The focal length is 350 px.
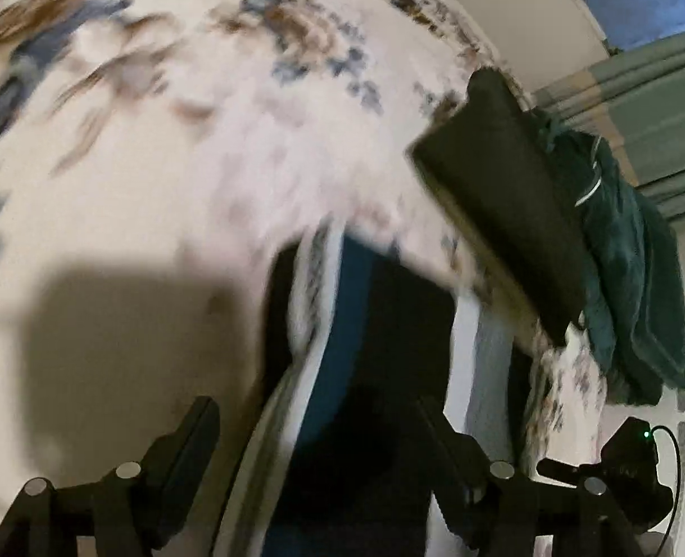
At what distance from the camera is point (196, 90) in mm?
179

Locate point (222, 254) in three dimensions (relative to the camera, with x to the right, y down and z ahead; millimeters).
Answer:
(-60, -13, 167)

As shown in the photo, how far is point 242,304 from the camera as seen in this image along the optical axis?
16.7cm

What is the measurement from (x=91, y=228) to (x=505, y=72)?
45.10 inches

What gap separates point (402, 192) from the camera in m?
0.290

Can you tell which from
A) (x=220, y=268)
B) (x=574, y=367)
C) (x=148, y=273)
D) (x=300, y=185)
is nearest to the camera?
(x=148, y=273)

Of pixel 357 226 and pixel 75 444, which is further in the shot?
pixel 357 226

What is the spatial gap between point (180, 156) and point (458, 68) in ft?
1.967

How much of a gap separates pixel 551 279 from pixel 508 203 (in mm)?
100

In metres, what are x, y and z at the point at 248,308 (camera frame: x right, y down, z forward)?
(-0.047, 0.015, 0.169)

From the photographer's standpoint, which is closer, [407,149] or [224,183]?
[224,183]

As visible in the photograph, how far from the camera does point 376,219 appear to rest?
0.255 metres

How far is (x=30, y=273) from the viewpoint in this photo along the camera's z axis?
0.101 metres

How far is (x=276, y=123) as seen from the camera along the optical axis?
0.214 metres

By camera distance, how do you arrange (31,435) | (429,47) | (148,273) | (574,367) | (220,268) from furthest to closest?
(574,367)
(429,47)
(220,268)
(148,273)
(31,435)

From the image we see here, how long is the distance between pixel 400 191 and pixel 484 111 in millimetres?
159

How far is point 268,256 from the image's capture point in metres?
0.184

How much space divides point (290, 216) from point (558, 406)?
0.554 meters

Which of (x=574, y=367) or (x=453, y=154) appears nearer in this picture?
(x=453, y=154)

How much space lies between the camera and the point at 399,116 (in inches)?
13.18

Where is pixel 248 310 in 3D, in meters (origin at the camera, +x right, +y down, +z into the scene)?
(-0.047, 0.016, 0.168)

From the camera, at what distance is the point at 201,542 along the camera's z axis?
11.6cm

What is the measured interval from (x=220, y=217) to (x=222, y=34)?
0.542 ft
